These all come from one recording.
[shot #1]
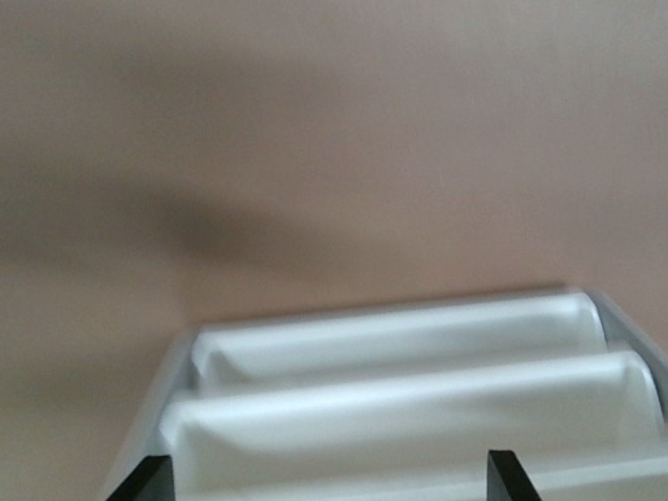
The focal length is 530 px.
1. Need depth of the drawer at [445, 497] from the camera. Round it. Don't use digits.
twenty-two centimetres
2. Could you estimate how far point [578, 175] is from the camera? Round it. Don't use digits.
thirty-two centimetres
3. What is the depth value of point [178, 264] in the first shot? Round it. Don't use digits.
thirty-four centimetres
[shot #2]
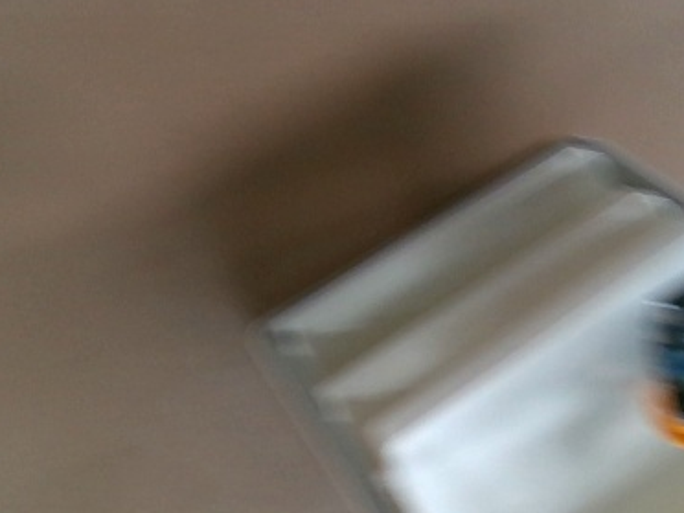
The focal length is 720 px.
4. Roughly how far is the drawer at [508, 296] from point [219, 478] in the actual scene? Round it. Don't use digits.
twenty-seven centimetres
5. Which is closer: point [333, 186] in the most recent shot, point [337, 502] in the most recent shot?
point [333, 186] in the most recent shot
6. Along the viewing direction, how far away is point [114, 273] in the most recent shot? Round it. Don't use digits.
forty centimetres
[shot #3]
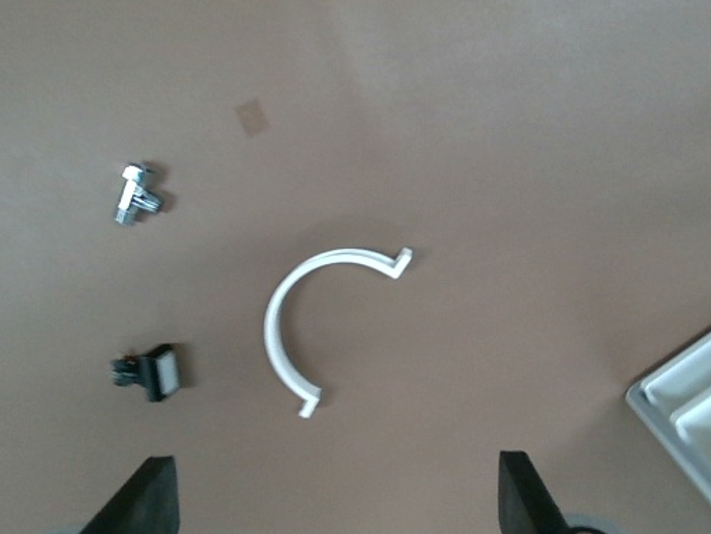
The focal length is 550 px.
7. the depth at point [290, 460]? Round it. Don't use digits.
fifty-nine centimetres
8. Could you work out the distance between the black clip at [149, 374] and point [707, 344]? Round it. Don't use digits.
fifty-four centimetres
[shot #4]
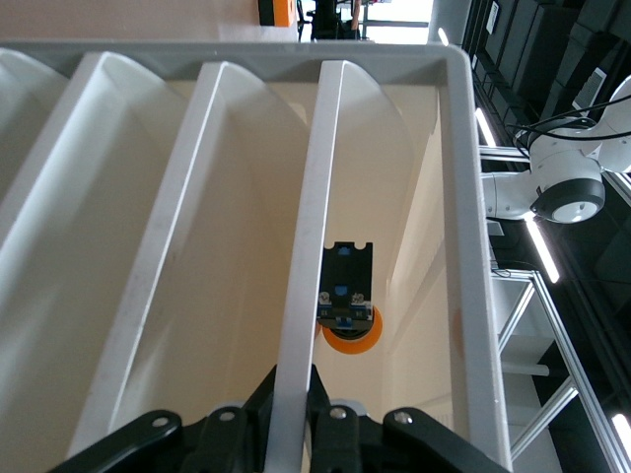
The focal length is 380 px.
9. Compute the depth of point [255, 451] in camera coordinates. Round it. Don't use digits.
twelve centimetres
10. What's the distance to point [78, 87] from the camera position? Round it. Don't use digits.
twenty centimetres
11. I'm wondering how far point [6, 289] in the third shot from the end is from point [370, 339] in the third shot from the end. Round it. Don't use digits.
twenty-two centimetres
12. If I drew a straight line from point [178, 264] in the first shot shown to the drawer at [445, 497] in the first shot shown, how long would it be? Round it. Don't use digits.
twenty-one centimetres
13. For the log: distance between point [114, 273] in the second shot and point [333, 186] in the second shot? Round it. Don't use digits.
fourteen centimetres
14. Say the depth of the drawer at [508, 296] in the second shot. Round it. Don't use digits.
forty-four centimetres
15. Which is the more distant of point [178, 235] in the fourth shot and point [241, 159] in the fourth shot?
point [241, 159] in the fourth shot
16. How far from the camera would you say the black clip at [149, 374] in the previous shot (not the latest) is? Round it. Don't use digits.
fifty-four centimetres
